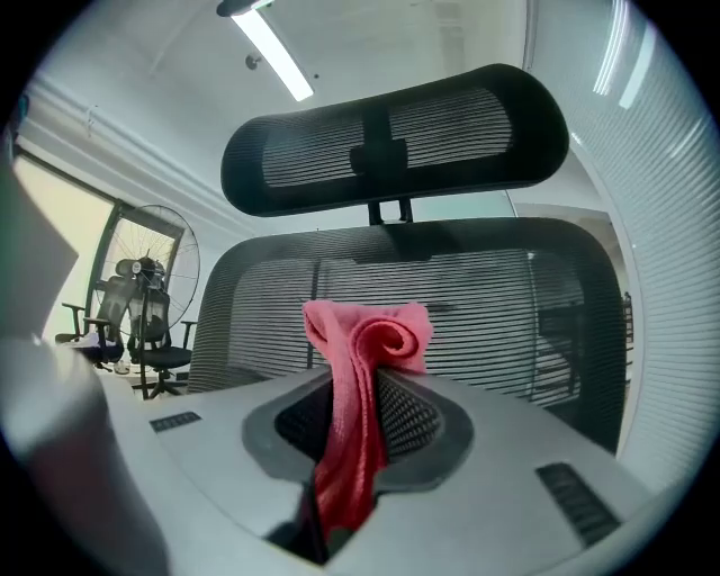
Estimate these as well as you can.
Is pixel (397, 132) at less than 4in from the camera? no
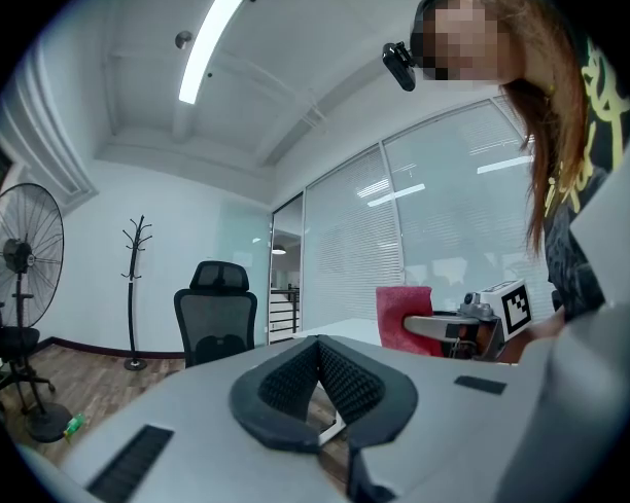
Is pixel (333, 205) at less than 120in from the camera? yes
